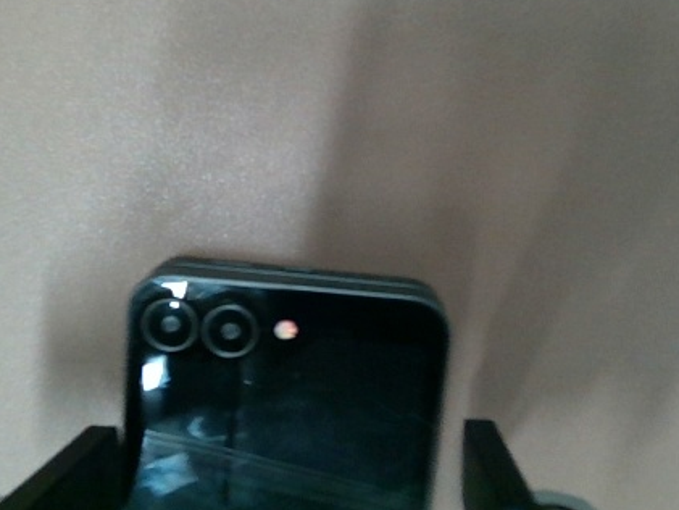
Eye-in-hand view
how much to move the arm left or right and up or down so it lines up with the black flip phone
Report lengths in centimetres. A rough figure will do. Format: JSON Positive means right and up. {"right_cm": 0, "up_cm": 2}
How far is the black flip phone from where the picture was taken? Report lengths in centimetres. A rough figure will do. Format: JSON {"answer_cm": 14}
